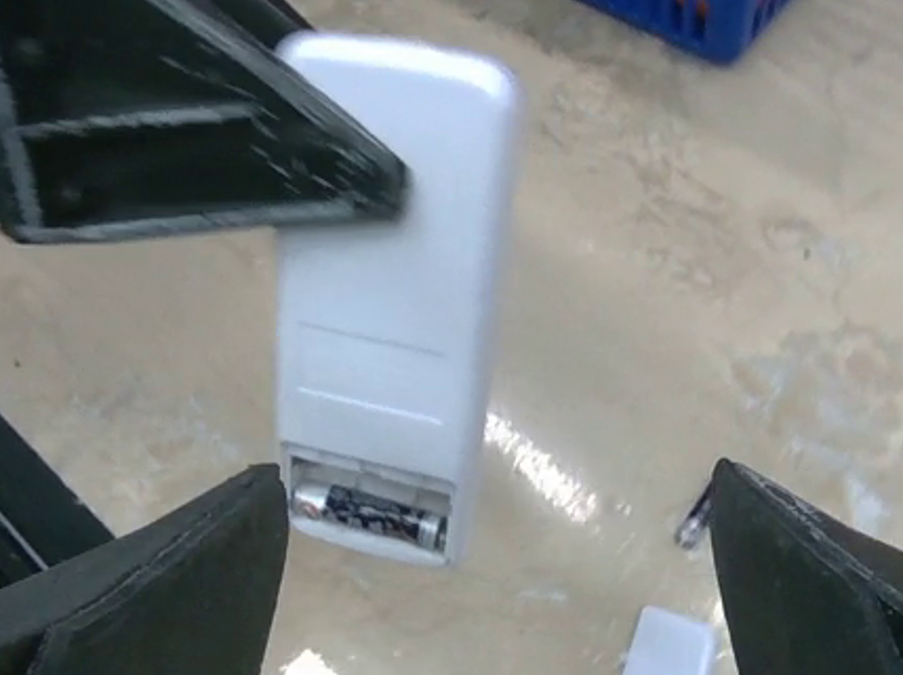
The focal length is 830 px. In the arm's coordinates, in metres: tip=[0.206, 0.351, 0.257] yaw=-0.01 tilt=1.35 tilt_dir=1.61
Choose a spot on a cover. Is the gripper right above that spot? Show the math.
Cover: pixel (670, 671)
Spot straight below the gripper: (619, 667)
Error right in the picture ≈ 0.021 m
Error up in the picture ≈ -0.003 m
Picture right, in the arm's axes = (cos(yaw), sin(yaw)) = (cos(-0.01), sin(-0.01)) = (1.000, -0.010)
Picture up, in the arm's axes = (-sin(yaw), cos(yaw)) = (0.010, 1.000)
Move = error right * picture right + error up * picture up = 0.021 * (1.000, -0.010) + (-0.003) * (0.010, 1.000) = (0.021, -0.003) m
New position = tip + move = (0.206, 0.351) + (0.021, -0.003) = (0.227, 0.348) m
Distance to move = sqrt(0.021^2 + (-0.003)^2) = 0.021 m
Lined up (within 0.02 m)? 0.021 >= 0.02, so no
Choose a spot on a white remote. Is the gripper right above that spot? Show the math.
White remote: pixel (392, 287)
Spot straight below the gripper: (619, 667)
Error right in the picture ≈ -0.027 m
Error up in the picture ≈ 0.052 m
Picture right, in the arm's axes = (cos(yaw), sin(yaw)) = (cos(-0.01), sin(-0.01)) = (1.000, -0.010)
Picture up, in the arm's axes = (-sin(yaw), cos(yaw)) = (0.010, 1.000)
Move = error right * picture right + error up * picture up = -0.027 * (1.000, -0.010) + 0.052 * (0.010, 1.000) = (-0.026, 0.052) m
New position = tip + move = (0.206, 0.351) + (-0.026, 0.052) = (0.180, 0.403) m
Distance to move = sqrt((-0.026)^2 + 0.052^2) = 0.058 m
Lined up (within 0.02 m)? 0.058 >= 0.02, so no
